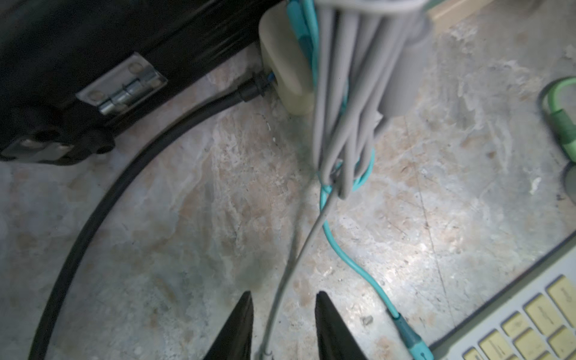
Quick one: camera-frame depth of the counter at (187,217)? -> 131 mm
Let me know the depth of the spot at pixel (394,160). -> 129 mm
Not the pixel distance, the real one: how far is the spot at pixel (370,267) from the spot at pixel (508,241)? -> 88 mm
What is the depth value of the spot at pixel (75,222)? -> 133 mm
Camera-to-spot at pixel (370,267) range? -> 129 mm
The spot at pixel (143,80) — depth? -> 96 mm
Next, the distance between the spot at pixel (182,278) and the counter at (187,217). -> 37 mm
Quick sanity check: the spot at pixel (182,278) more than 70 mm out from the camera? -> yes
